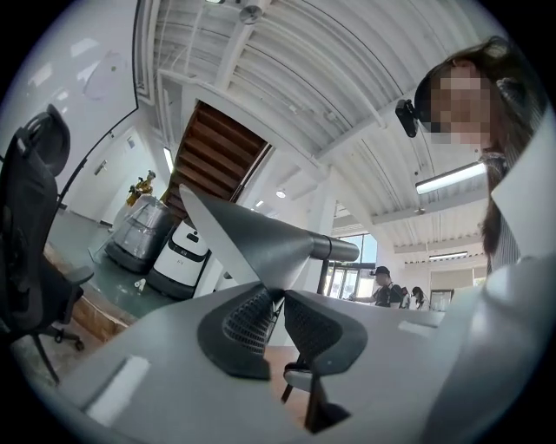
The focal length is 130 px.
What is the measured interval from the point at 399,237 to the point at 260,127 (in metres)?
4.280

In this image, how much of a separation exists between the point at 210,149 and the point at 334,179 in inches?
83.01

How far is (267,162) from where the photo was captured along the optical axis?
165.8 cm

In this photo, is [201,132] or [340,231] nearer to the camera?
[201,132]

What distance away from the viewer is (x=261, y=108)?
1415mm

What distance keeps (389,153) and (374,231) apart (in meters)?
1.971

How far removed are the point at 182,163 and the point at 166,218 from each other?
1106 millimetres

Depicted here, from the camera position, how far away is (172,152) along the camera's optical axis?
2540mm

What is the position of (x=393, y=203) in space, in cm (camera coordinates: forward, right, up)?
(205.9, 226.9, 33.9)

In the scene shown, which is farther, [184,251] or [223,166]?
[223,166]

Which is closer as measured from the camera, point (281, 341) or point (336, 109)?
point (281, 341)

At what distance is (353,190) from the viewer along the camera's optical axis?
2.245m

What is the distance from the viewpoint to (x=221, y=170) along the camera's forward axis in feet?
7.097

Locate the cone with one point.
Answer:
(260, 244)

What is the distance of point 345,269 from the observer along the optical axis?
670.2 centimetres

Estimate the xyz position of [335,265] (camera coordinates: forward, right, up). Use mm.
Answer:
(7335, 3569, -2752)

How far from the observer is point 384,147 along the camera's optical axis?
1.342 meters

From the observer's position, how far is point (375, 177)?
1.796m
